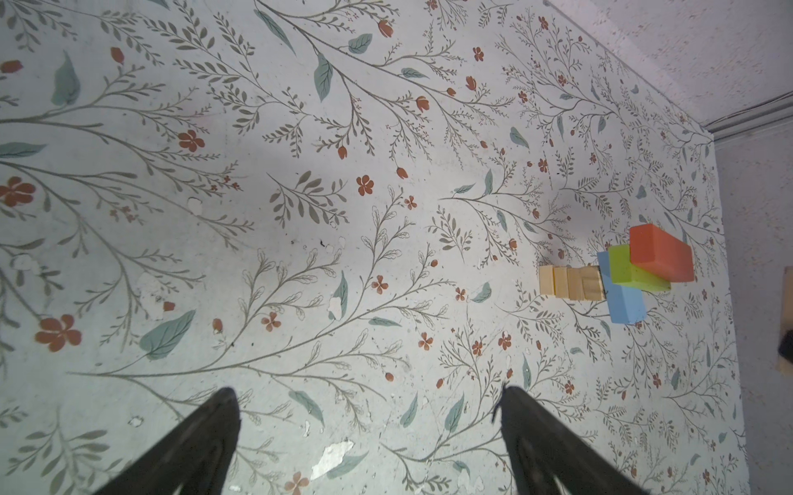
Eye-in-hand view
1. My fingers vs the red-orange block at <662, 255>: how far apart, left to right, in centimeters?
Best guess: 22.4 centimeters right.
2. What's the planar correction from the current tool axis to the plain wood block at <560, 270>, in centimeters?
Shift 19.5 centimeters right and 6.4 centimeters down.
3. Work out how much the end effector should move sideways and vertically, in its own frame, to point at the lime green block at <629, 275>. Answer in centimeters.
You'd move 20.8 centimeters right and 3.4 centimeters down.
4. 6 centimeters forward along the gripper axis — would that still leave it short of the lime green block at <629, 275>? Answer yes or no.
yes
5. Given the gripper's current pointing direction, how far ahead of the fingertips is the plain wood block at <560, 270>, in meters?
Around 0.182 meters to go.
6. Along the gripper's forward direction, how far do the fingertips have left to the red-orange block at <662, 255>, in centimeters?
12.4 centimeters.
